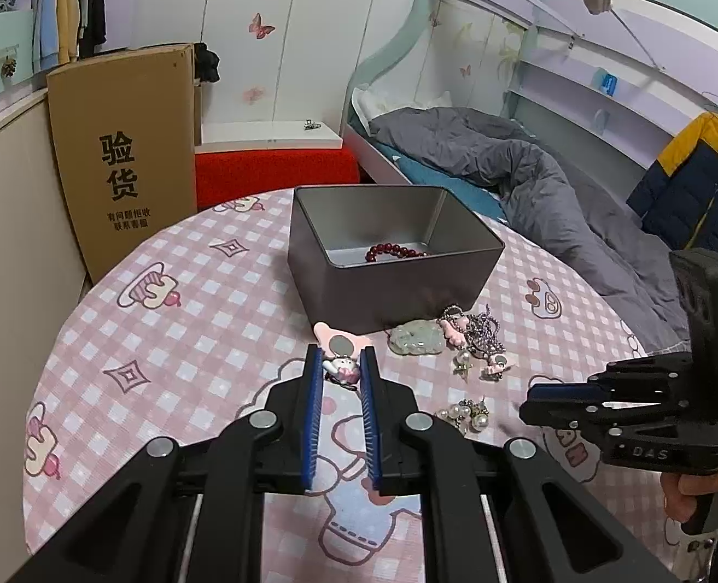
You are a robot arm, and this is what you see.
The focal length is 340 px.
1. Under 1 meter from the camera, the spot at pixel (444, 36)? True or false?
false
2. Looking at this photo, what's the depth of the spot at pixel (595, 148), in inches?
55.8
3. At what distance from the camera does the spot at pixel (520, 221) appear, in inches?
38.7
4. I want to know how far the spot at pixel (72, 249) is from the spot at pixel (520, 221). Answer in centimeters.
148.5
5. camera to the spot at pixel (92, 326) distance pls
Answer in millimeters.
187
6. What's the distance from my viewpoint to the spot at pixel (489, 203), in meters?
1.162
